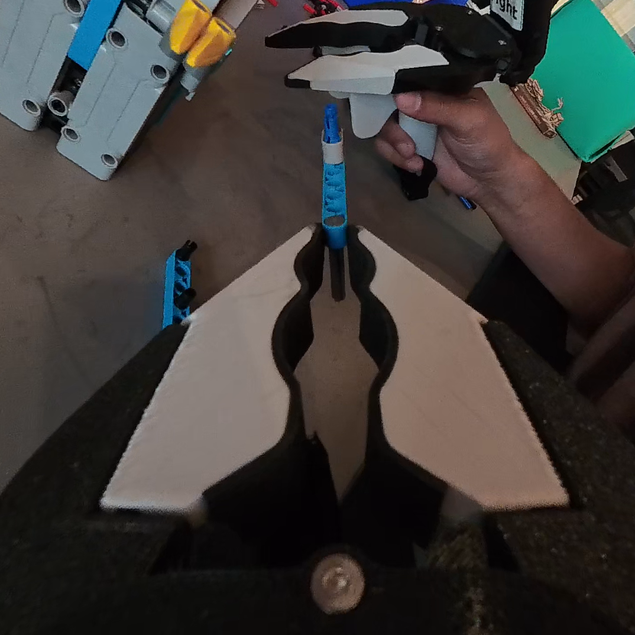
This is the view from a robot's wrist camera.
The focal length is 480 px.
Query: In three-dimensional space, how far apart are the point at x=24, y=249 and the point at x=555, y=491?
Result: 17.8 cm.
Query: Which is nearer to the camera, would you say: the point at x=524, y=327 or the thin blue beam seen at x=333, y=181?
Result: The thin blue beam seen at x=333, y=181.
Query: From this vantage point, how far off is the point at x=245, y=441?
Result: 7.4 cm.
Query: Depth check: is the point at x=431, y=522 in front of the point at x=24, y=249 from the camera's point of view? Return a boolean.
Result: True
